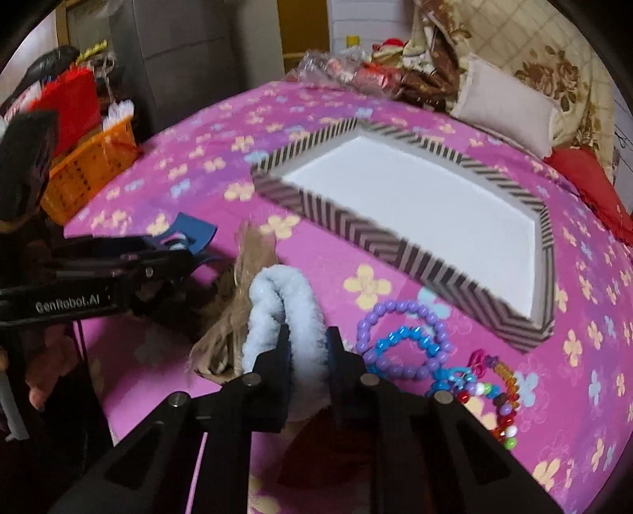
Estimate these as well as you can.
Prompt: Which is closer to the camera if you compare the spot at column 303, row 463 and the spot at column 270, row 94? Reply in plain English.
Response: Of the spot at column 303, row 463 and the spot at column 270, row 94, the shallower in depth is the spot at column 303, row 463.

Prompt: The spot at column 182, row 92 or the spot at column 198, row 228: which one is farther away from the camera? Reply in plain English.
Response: Of the spot at column 182, row 92 and the spot at column 198, row 228, the more remote from the camera is the spot at column 182, row 92.

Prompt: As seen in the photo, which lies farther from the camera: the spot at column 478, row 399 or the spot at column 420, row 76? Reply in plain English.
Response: As for the spot at column 478, row 399 and the spot at column 420, row 76, the farther away is the spot at column 420, row 76.

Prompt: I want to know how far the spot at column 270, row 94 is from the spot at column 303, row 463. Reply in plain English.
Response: The 3D distance between the spot at column 270, row 94 and the spot at column 303, row 463 comes to 81 centimeters.

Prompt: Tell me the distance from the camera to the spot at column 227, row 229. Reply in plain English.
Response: The image puts the spot at column 227, row 229 at a depth of 24 centimeters.

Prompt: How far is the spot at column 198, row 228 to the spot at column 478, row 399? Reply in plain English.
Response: The direct distance between the spot at column 198, row 228 and the spot at column 478, row 399 works out to 25 centimeters.

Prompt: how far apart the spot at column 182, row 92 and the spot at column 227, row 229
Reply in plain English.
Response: In the real scene, the spot at column 182, row 92 and the spot at column 227, row 229 are separated by 123 centimeters, point to point.

